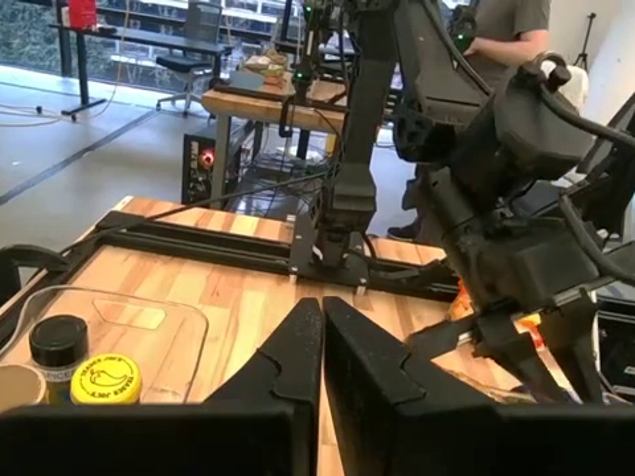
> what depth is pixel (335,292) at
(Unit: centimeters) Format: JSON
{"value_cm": 66.3}
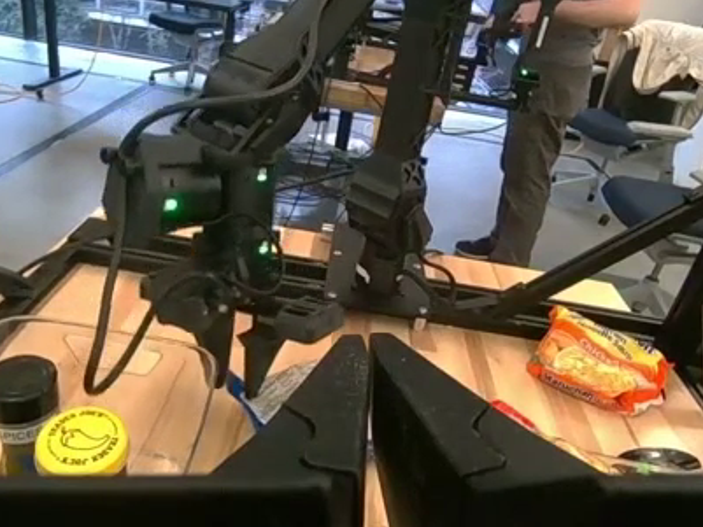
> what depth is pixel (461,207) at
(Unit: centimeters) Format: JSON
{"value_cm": 318.9}
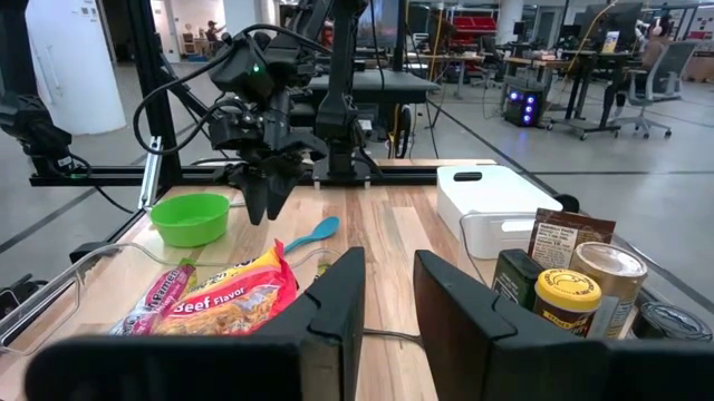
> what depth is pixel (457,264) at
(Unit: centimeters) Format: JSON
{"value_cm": 53.3}
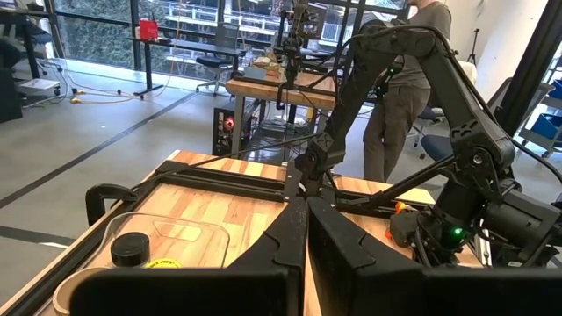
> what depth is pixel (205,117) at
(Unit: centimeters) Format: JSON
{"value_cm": 372.5}
